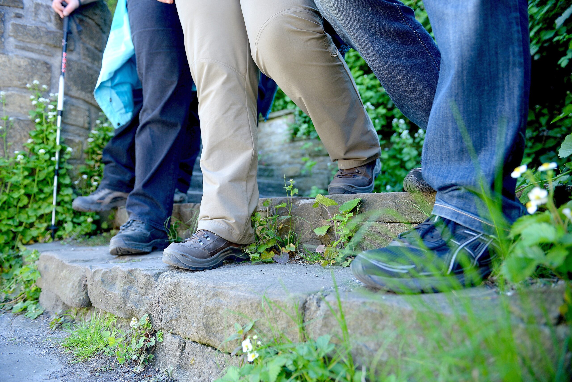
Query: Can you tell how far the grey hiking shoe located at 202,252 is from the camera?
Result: 41.4 inches
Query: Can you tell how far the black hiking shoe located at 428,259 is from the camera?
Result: 28.0 inches
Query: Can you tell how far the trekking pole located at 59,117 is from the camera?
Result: 68.4 inches
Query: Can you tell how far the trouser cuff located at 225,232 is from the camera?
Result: 42.5 inches
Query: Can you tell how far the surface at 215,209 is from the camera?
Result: 42.4 inches
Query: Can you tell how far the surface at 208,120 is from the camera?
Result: 43.9 inches
